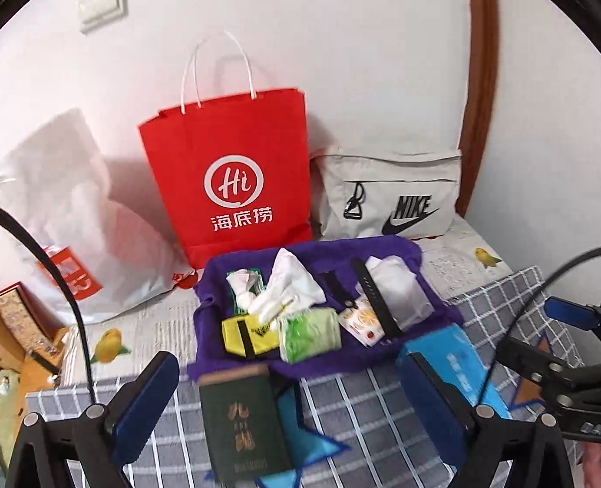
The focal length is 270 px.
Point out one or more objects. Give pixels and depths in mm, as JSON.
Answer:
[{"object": "yellow pouch", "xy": [246, 333], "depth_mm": 328}, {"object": "grey checked blanket", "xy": [381, 411], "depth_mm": 267}, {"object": "red paper bag", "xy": [229, 172], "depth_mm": 359}, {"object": "dark green booklet", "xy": [242, 424], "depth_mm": 207}]

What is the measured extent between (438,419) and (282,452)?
0.618ft

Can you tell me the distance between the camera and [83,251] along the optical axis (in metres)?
0.260

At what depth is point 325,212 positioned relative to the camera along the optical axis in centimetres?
47.5

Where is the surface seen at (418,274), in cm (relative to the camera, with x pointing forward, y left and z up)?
(39.4, -18.8, -4.4)

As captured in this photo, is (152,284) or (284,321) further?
(152,284)

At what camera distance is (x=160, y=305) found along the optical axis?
394mm

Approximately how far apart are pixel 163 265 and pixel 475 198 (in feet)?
2.658

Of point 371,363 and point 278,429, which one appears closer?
point 278,429

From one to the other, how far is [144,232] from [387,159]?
41.8 cm

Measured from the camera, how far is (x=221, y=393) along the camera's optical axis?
0.232 m

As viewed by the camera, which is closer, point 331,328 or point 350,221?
point 331,328

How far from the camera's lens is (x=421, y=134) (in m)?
0.579

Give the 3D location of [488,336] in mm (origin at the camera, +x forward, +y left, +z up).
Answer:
(332, -305, -135)

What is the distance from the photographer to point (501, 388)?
0.262 m

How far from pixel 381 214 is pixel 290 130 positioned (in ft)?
0.703

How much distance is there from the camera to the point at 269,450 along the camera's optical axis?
18.9 cm

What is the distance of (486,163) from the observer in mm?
588
